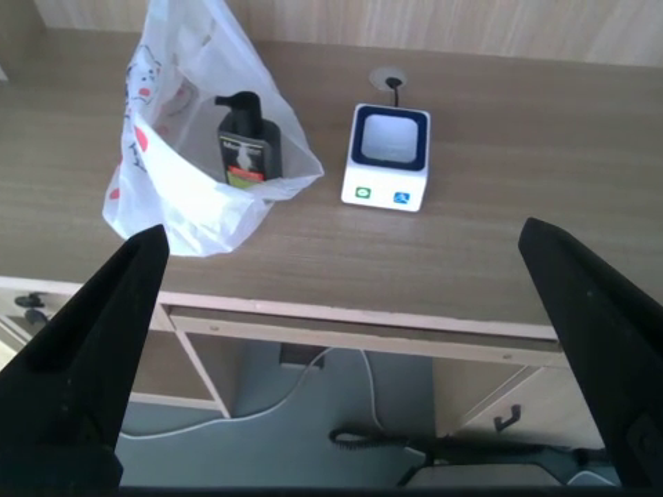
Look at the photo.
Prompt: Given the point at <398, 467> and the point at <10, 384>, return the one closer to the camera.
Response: point at <10, 384>

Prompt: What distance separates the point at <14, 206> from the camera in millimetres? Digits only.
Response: 496

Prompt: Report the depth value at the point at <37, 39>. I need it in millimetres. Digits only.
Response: 669

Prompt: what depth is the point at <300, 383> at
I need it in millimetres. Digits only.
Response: 1061

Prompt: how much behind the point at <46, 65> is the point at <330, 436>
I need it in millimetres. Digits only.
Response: 358

